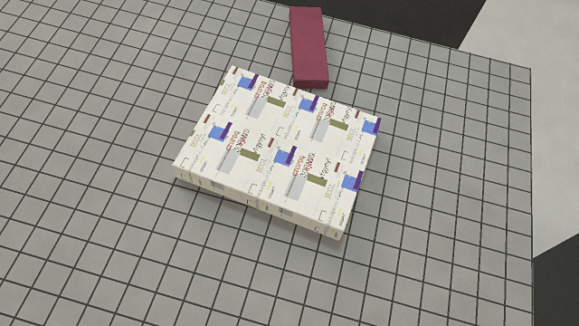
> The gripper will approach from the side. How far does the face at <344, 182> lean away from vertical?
~90 degrees
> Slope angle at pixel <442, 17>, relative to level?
~90 degrees
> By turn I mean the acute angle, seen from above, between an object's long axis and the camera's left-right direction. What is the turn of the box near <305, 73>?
~87 degrees
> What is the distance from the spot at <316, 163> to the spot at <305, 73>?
~11 cm
